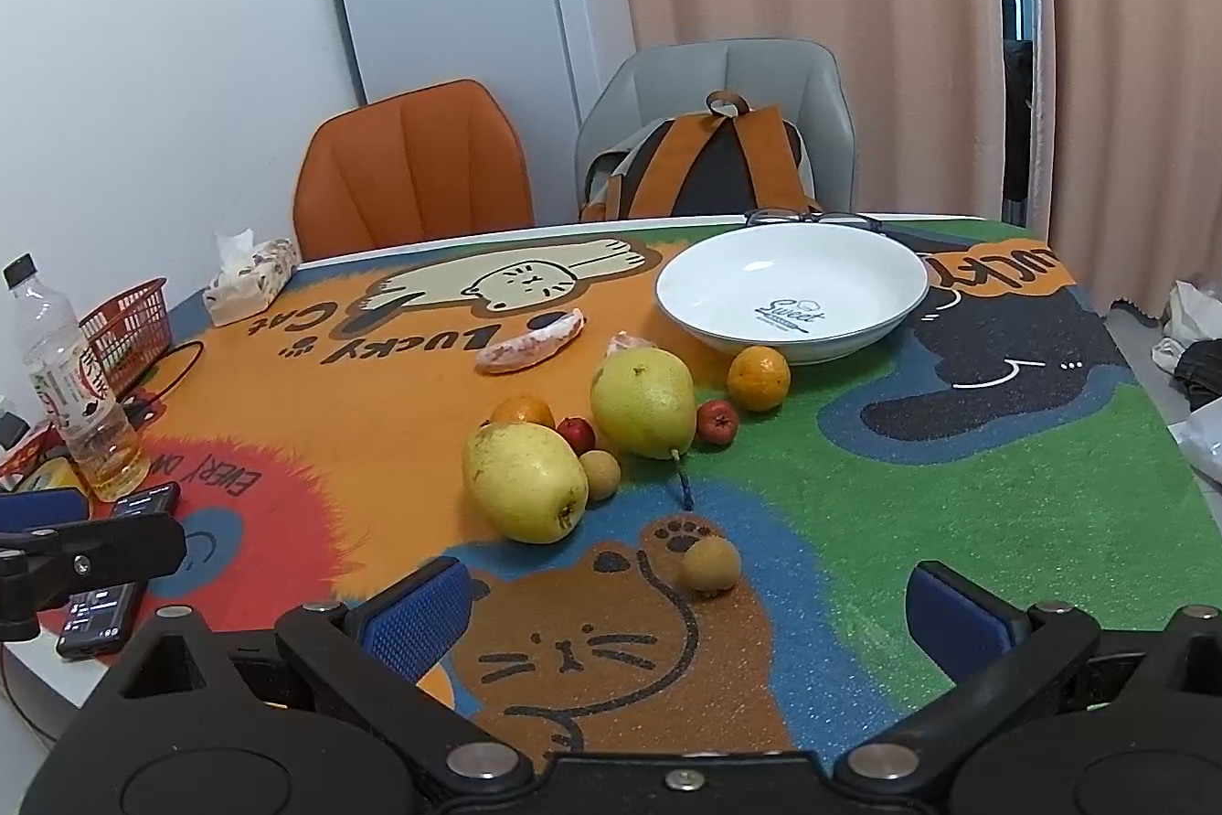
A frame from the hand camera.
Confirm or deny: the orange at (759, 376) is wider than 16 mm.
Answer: yes
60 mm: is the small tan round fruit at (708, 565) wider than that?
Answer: no
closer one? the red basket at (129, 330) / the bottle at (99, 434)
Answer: bottle
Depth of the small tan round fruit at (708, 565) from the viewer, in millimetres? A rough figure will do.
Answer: 310
